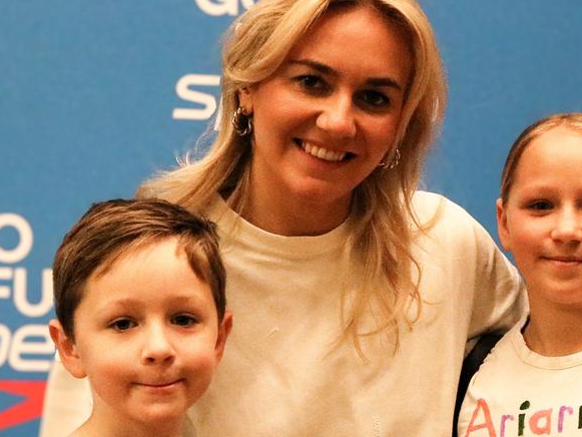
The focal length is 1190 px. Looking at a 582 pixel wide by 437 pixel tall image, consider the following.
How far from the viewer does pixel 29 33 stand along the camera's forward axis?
238 cm

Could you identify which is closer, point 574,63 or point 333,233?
point 333,233

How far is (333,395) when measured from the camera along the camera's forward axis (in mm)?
1763

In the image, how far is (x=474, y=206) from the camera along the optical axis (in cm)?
242

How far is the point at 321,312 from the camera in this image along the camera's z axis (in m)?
1.79

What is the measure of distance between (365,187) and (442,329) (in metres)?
0.25

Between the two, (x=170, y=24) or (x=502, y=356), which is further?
(x=170, y=24)

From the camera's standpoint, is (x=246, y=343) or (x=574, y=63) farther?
(x=574, y=63)

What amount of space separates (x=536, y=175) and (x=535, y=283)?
156 millimetres

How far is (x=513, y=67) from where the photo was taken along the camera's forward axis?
2433 millimetres

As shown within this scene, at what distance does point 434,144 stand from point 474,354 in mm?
343

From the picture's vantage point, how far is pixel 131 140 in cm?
239

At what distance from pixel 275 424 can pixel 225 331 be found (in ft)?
0.78

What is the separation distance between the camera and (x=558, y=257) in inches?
65.3

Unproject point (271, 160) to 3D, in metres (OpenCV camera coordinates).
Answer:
(-0.03, -0.08, 1.75)

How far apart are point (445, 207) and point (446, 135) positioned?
497 mm

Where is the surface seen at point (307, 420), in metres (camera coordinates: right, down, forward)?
(0.02, 0.29, 1.74)

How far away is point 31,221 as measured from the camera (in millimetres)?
2378

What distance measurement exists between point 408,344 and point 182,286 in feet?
1.58

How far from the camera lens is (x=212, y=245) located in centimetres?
155

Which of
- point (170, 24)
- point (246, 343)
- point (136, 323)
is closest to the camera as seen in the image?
point (136, 323)

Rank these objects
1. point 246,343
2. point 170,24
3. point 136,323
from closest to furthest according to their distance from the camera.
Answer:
point 136,323 → point 246,343 → point 170,24

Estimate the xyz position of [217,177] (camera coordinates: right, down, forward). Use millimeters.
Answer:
(-109, -61, 1812)
